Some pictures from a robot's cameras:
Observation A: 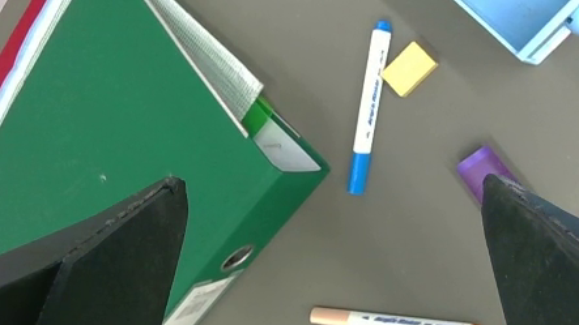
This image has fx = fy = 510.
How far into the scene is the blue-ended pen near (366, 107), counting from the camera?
35.9 centimeters.
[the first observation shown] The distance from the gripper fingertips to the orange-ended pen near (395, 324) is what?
24.2 centimeters.
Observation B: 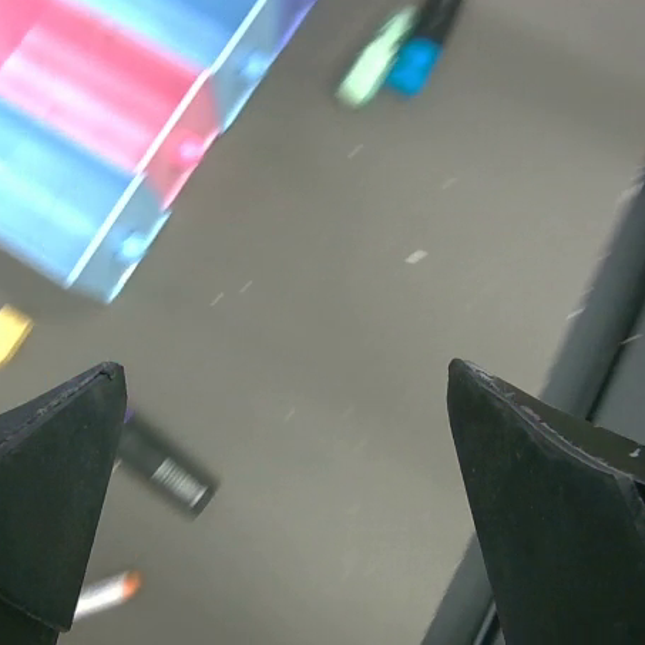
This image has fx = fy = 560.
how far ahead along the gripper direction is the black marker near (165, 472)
6.4 centimeters.
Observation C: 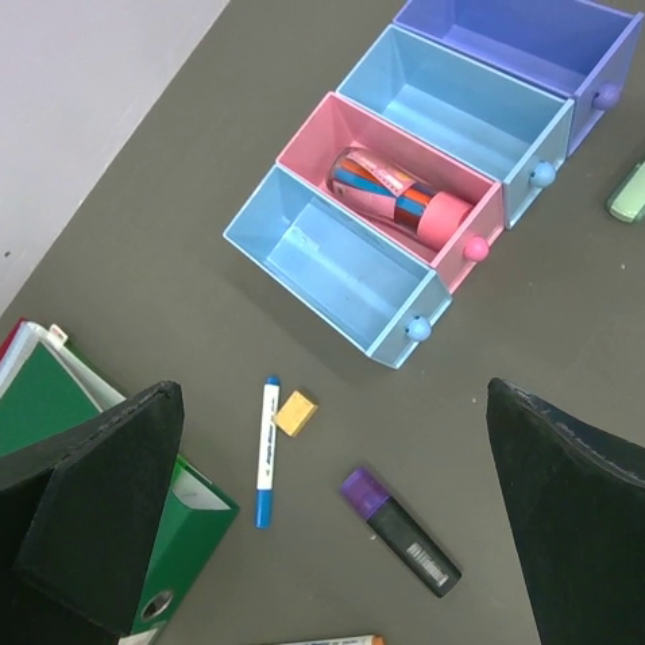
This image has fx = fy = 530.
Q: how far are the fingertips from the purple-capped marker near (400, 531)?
27.2 centimeters.
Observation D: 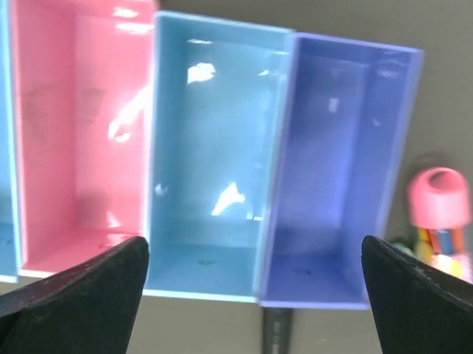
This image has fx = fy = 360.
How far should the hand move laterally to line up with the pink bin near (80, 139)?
Left by 13.5 centimeters.
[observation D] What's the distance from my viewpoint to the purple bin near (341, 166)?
28.8 centimeters.
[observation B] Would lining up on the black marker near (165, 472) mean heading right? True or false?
False.
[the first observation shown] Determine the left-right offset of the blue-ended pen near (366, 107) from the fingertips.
Right by 2.4 centimeters.
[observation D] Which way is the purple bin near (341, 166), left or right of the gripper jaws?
Right.
